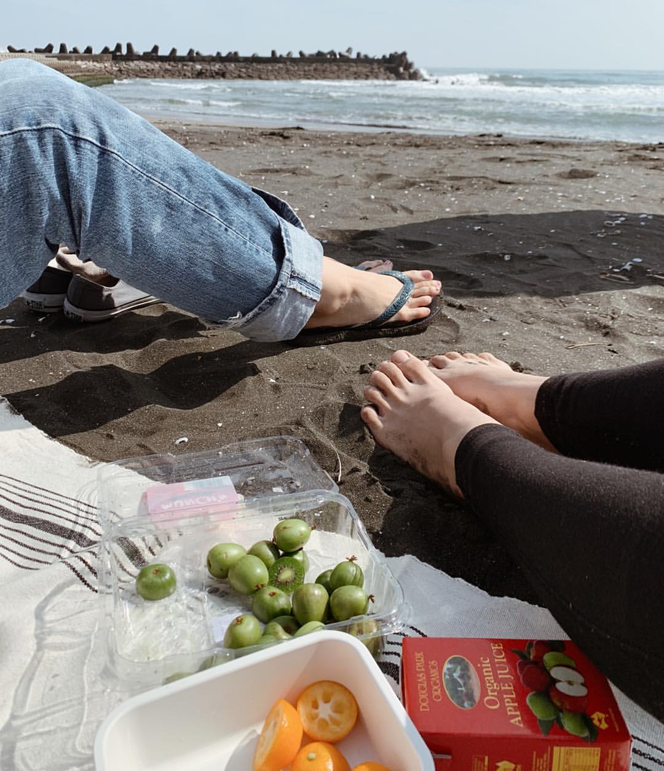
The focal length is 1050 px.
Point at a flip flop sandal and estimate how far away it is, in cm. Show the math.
Location: (374, 325)
Opposite edges: (286, 341), (438, 301)
Apparent size = sqrt((438 - 286)**2 + (341 - 301)**2) = 157 px
True size ~ 26.0 cm
Depth = focal length * true size / apparent size = 1050 * 26.0 / 157 = 173.9 cm
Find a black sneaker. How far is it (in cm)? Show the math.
Location: (48, 289)
Opposite edges: (33, 310), (64, 269)
Apparent size = sqrt((64 - 33)**2 + (310 - 269)**2) = 51 px
True size ~ 8.8 cm
Depth = focal length * true size / apparent size = 1050 * 8.8 / 51 = 181.2 cm
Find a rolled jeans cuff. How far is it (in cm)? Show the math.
Location: (288, 290)
Opposite edges: (267, 341), (311, 236)
Apparent size = sqrt((311 - 267)**2 + (341 - 236)**2) = 114 px
True size ~ 16.2 cm
Depth = focal length * true size / apparent size = 1050 * 16.2 / 114 = 149.2 cm
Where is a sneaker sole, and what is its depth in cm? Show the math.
Location: (105, 313)
Opposite edges: (64, 314), (160, 301)
Apparent size = sqrt((160 - 64)**2 + (314 - 301)**2) = 97 px
True size ~ 16.2 cm
Depth = focal length * true size / apparent size = 1050 * 16.2 / 97 = 175.4 cm
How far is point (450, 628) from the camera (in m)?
1.184
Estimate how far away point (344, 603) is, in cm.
113.4
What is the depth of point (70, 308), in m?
1.751
